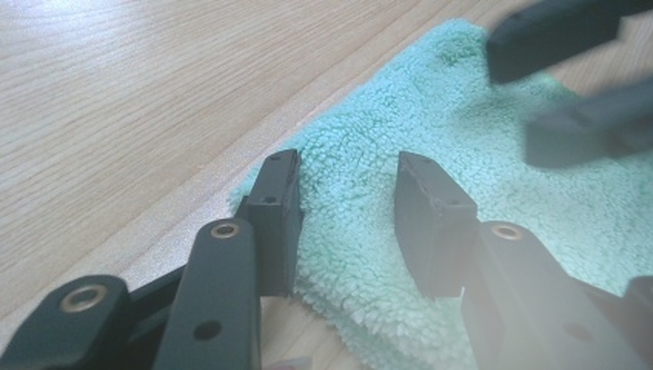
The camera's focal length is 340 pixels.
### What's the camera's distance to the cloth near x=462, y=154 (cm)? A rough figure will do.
12 cm

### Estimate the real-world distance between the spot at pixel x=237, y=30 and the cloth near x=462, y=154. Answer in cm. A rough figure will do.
11 cm

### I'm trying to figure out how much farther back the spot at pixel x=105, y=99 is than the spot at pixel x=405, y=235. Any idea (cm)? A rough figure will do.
3 cm

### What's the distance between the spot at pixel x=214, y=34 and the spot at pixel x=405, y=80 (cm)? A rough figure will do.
9 cm

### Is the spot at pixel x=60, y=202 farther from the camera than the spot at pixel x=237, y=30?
no

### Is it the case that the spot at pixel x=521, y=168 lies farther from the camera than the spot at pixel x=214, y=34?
no

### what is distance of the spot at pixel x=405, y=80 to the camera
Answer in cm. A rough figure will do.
13 cm

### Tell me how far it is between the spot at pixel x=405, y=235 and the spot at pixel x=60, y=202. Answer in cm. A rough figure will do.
11 cm

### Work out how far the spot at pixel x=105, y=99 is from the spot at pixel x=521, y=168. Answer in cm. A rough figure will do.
15 cm

